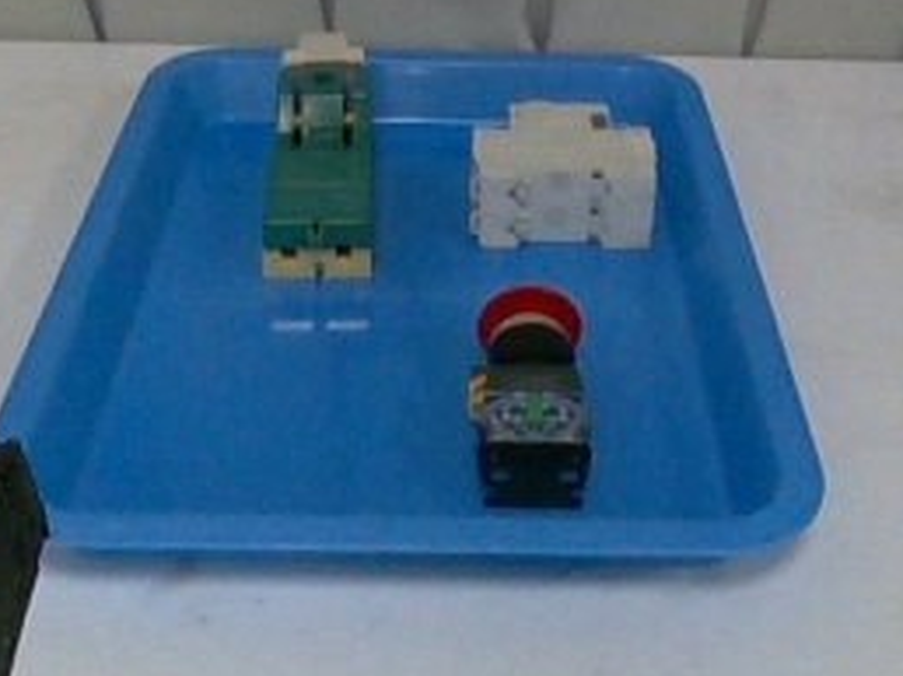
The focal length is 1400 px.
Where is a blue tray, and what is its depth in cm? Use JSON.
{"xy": [204, 404], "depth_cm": 50.8}
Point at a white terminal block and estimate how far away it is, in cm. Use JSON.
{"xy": [565, 176], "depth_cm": 58.1}
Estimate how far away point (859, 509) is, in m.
0.470
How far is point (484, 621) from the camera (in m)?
0.426
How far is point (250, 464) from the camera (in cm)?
48.1
